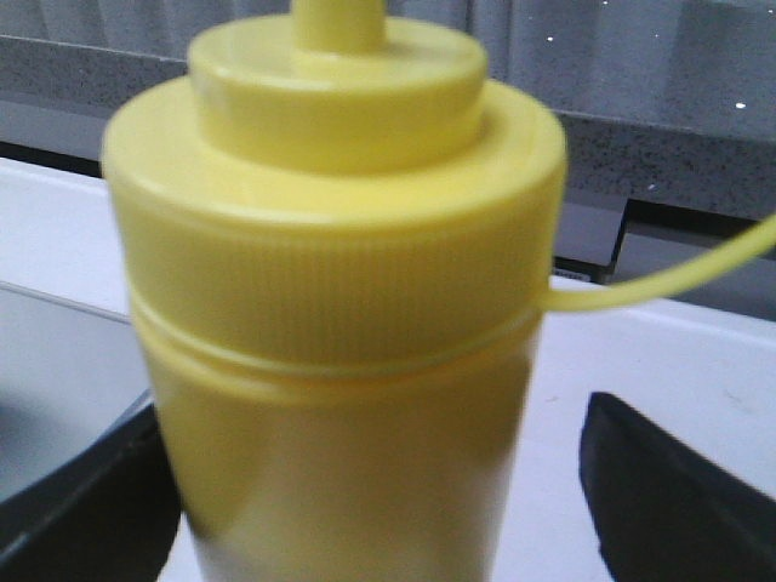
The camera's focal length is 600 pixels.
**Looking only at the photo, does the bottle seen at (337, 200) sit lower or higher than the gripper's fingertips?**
higher

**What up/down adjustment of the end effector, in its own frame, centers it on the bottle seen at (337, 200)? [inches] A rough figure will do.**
up by 2 in

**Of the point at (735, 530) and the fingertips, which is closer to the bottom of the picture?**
the point at (735, 530)

